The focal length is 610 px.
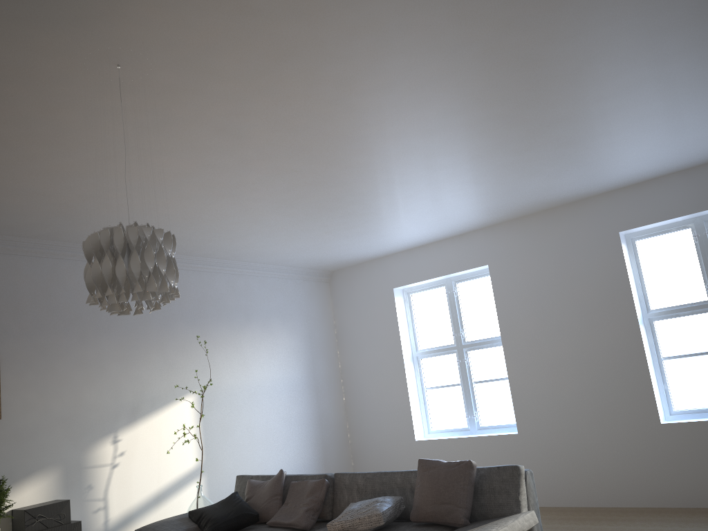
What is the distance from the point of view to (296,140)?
3.59 meters

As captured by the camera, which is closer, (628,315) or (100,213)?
(100,213)

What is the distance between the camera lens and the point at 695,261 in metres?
5.40

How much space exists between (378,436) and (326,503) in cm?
260

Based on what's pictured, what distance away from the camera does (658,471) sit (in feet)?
17.2

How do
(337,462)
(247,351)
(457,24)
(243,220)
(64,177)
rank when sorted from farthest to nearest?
(337,462) → (247,351) → (243,220) → (64,177) → (457,24)

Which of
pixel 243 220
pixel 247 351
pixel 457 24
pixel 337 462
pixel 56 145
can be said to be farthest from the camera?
pixel 337 462

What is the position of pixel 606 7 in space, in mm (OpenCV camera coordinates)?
(1095, -1161, 2657)

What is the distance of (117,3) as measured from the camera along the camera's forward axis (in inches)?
87.2

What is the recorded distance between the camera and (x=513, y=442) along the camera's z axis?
6053 mm

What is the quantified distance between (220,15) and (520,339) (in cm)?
460

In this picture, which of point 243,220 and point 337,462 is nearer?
point 243,220

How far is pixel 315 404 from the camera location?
6.97m

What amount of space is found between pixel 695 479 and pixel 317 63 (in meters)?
4.61

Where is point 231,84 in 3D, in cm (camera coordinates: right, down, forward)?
(-57, -90, 287)

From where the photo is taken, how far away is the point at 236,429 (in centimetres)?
601

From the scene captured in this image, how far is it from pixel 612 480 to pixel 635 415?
62 cm

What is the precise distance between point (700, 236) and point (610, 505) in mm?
2511

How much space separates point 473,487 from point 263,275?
146 inches

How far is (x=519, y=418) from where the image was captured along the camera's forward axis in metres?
6.03

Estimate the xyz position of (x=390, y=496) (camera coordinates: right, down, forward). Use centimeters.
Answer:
(25, 150, 415)

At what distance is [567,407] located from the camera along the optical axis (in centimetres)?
576

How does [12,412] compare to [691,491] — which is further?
[691,491]
